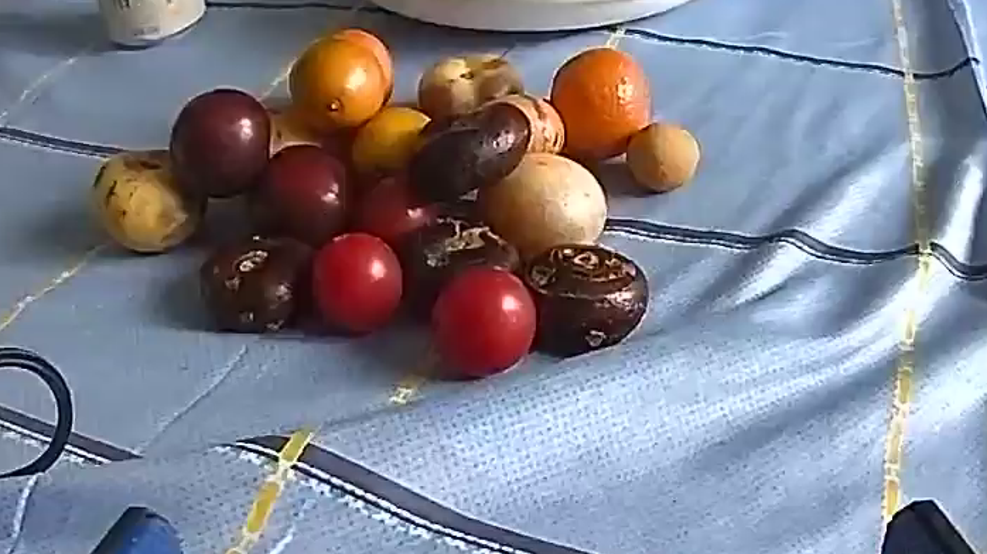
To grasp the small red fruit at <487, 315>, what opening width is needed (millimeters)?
I'd put it at 31 millimeters.
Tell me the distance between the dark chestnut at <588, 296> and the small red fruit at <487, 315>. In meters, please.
About 0.036 meters apart.
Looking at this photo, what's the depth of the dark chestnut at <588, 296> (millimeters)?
It's about 273 millimeters away.
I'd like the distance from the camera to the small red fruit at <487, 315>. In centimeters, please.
25.5 centimeters from the camera.
